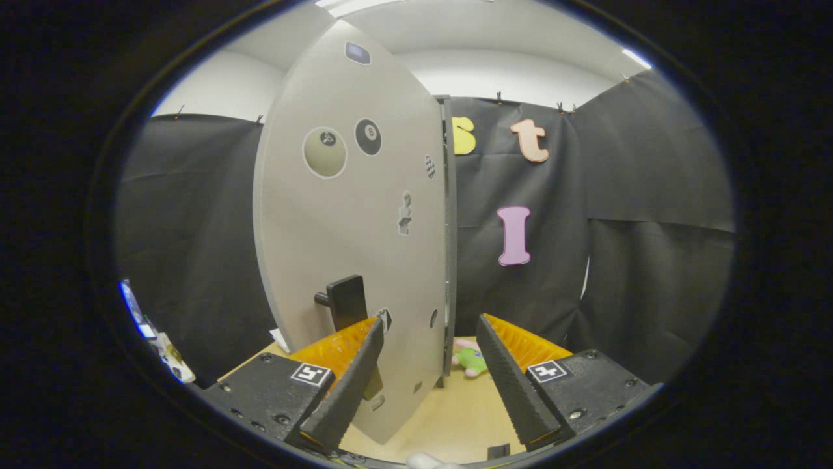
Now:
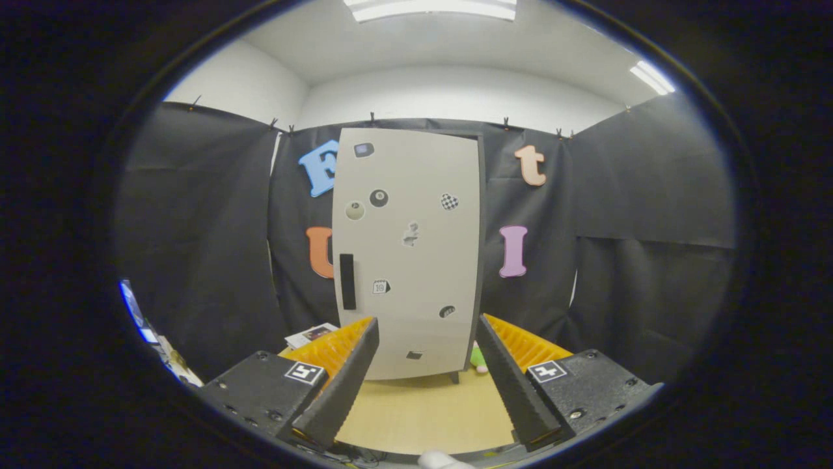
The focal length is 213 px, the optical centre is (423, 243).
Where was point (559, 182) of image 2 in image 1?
[564, 158]
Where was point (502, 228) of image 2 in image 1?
[500, 209]
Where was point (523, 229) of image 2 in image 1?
[525, 211]
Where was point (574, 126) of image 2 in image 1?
[576, 100]
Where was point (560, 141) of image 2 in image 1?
[562, 115]
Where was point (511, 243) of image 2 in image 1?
[512, 227]
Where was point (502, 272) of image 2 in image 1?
[502, 260]
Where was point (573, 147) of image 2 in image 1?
[576, 121]
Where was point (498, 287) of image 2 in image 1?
[498, 277]
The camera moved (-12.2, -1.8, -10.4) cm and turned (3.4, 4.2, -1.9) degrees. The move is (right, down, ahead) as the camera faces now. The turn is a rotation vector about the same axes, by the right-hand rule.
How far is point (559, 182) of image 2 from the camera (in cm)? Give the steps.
Same point in image 1: (564, 158)
Lens distortion: too large to triangulate
Estimated depth ≈ 102.6 cm
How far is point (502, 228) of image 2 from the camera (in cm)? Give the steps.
Same point in image 1: (500, 209)
Lens distortion: small
Corrected for the turn = (500, 209) rotated by (-3.4, -4.2, 1.9) degrees = (483, 225)
Disparity in x = 483 - 502 = -19 px
Pixels from centre = 483 - 423 = 60 px
Depth = (focal length × move right - pixels from centre × move ahead) / disparity = (213 × (-12.2) - 60 × (-10.4)) / (-19) = (-2598.6 - (-624)) / (-19) = -1974.6 / (-19) = 103.9 cm
